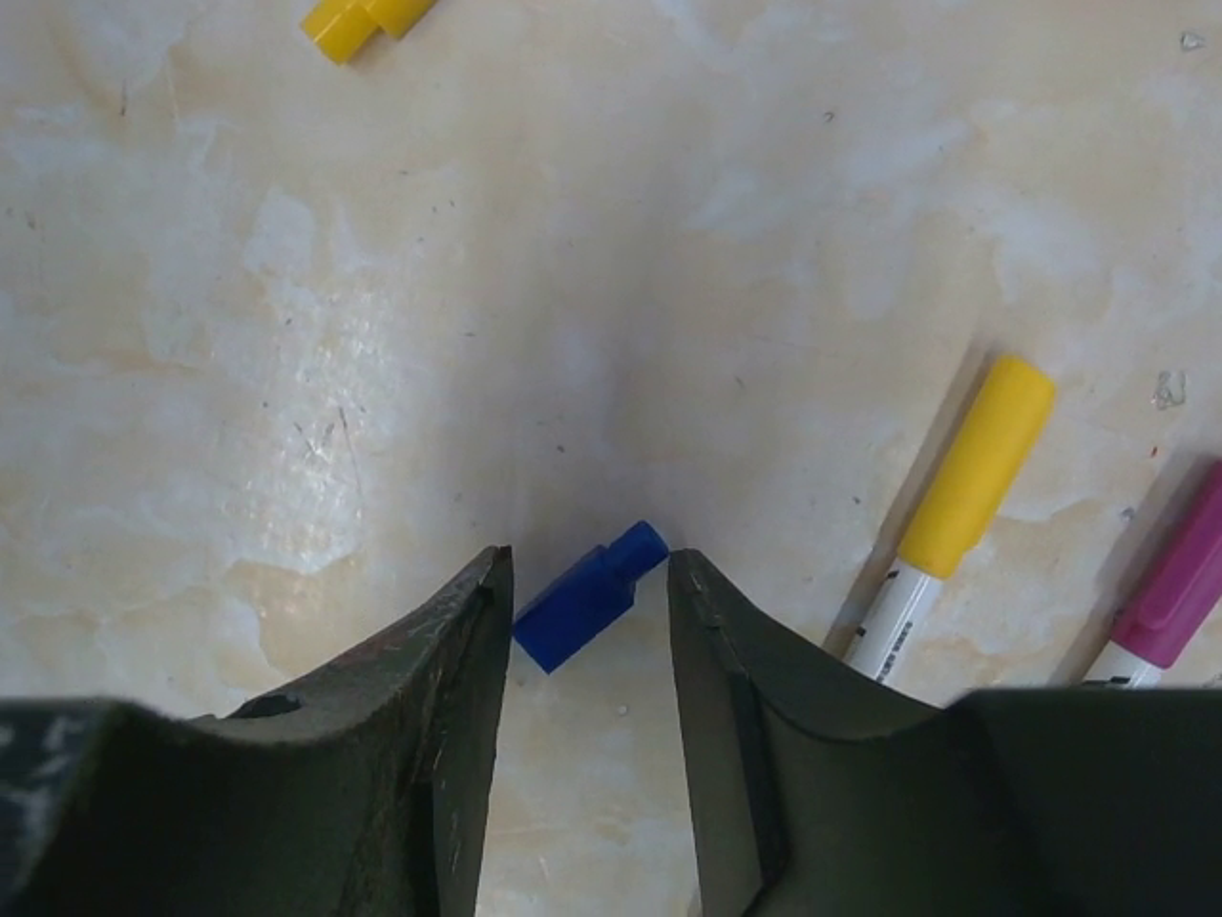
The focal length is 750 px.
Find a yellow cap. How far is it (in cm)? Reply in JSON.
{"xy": [1007, 415], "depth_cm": 13.4}
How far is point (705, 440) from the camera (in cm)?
14.9
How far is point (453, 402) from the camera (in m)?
0.151
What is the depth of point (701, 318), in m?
0.145
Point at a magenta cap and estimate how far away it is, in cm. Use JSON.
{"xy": [1180, 587], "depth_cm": 13.6}
